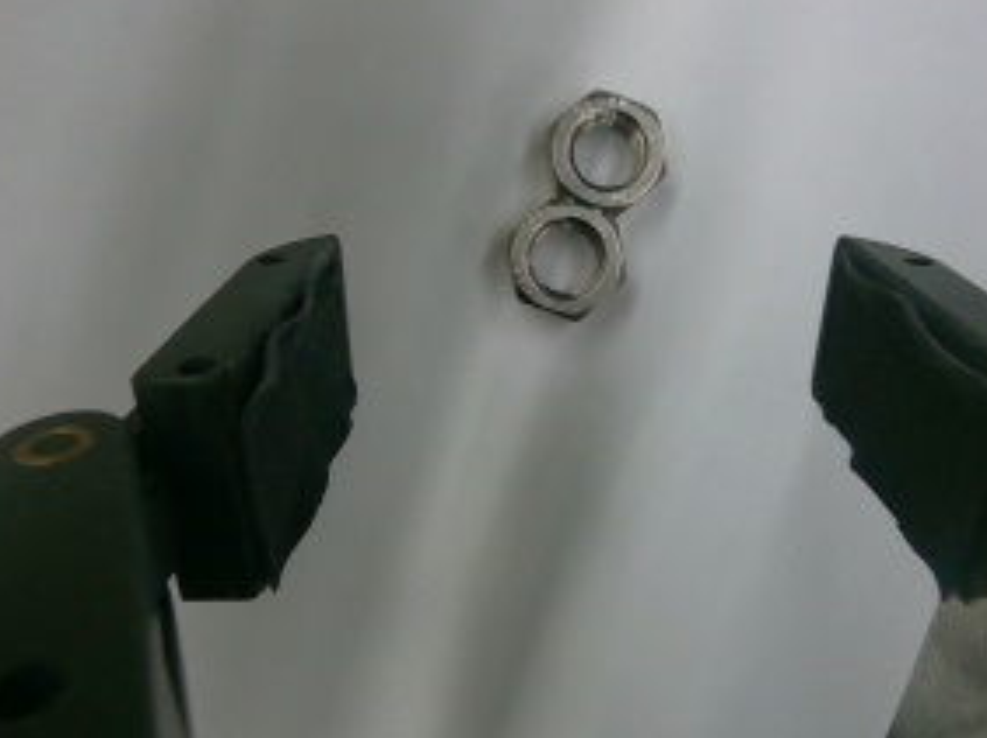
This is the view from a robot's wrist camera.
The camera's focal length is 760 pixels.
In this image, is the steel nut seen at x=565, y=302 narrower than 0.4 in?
No
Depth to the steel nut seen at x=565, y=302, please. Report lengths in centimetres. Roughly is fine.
14 cm
